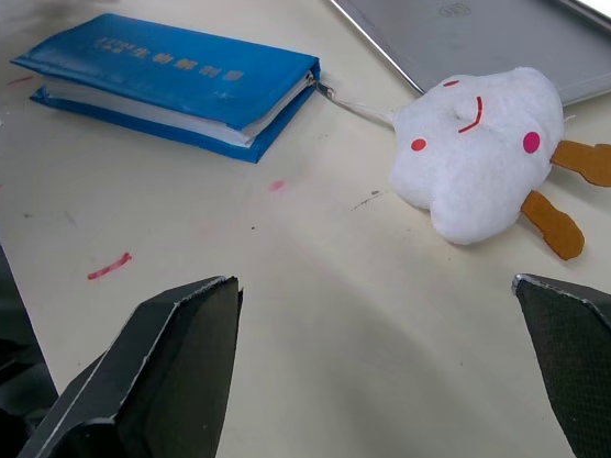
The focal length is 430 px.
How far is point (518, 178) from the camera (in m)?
0.170
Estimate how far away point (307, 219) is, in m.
0.214
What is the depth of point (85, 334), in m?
0.178
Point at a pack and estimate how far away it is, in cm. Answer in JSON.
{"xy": [165, 81], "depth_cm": 24.8}
